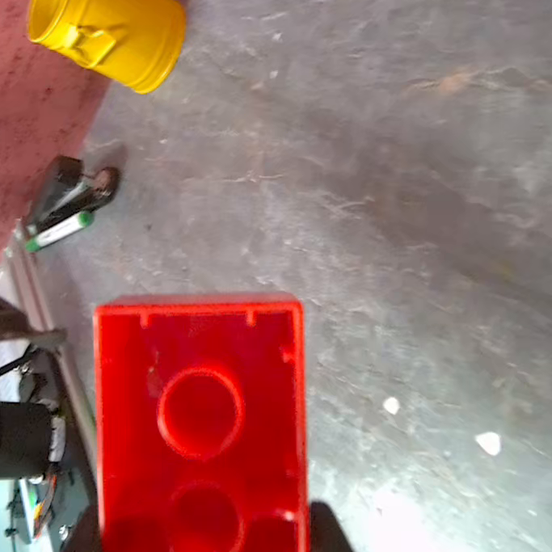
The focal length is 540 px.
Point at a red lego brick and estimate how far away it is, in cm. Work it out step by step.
Position in the image: (200, 366)
Edge pixels: (100, 515), (305, 509)
Size in pixels = √((305 − 100)² + (515 − 509)²) = 205 px
Actual size ≈ 3.0 cm
Depth = focal length × actual size / size in pixels = 540 × 3.0 / 205 = 7.9 cm
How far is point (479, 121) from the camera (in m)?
0.273
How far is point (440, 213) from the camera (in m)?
0.278
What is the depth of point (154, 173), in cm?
49.7
